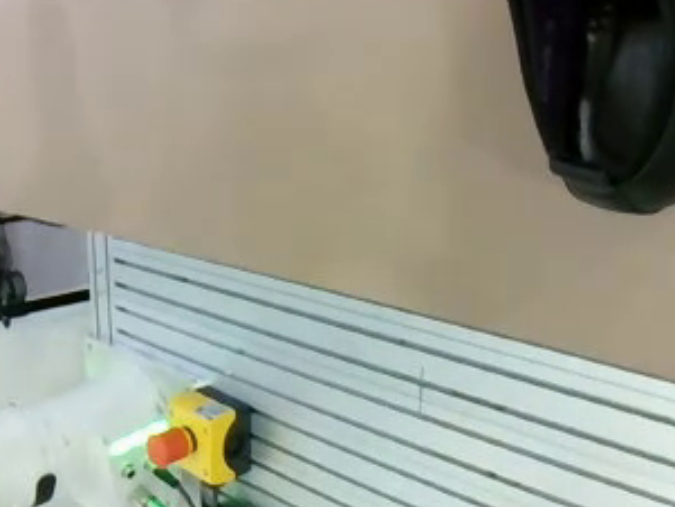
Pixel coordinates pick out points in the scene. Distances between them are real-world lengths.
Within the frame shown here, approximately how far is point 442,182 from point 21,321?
95.0cm

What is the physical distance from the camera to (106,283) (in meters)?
0.994

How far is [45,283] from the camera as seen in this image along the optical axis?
2829mm

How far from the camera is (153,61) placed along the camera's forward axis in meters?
0.630

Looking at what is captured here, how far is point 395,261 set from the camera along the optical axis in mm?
498

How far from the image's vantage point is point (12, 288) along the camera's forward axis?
3.047 m

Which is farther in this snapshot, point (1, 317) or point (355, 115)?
point (1, 317)

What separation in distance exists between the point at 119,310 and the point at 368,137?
582mm

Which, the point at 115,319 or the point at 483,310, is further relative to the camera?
the point at 115,319

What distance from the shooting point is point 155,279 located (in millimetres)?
920

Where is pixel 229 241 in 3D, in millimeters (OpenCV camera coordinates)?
(-80, -10, 601)

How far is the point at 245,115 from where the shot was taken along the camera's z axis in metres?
0.568

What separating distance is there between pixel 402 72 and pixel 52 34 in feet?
1.376

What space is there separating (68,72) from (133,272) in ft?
0.987

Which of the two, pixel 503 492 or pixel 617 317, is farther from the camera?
pixel 503 492

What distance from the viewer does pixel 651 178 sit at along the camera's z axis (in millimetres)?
302

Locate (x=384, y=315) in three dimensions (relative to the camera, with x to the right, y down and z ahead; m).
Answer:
(0.040, 0.052, 0.691)

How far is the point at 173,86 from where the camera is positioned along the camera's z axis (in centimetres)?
61.7

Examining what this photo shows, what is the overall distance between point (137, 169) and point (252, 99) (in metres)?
0.154

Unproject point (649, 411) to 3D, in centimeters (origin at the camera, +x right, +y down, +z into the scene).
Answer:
(22.0, 10.8, 53.6)

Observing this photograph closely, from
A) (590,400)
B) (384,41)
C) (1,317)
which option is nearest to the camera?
(384,41)

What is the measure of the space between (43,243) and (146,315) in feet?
6.666

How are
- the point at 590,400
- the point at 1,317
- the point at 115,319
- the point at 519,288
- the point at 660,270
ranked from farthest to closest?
the point at 1,317 > the point at 115,319 > the point at 590,400 > the point at 519,288 > the point at 660,270
